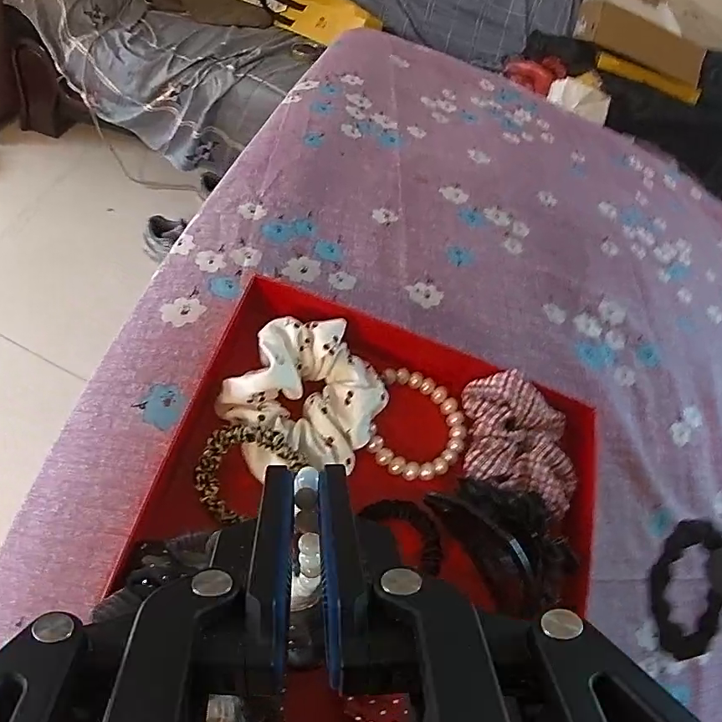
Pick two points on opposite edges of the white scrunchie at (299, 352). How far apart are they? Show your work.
True size ≈ 7.2 cm
Edges: (282, 436), (344, 319)
Size in the image = sqrt((344 - 282)^2 + (436 - 319)^2) = 132 px
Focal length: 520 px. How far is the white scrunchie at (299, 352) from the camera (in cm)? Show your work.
Distance = focal length * true size / size in the image = 520 * 7.2 / 132 = 28.4 cm
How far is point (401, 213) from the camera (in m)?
0.406
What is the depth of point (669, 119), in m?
1.021
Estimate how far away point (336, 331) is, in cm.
27.7
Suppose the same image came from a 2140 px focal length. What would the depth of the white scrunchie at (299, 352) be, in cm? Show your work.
Distance = focal length * true size / size in the image = 2140 * 7.2 / 132 = 116.7 cm
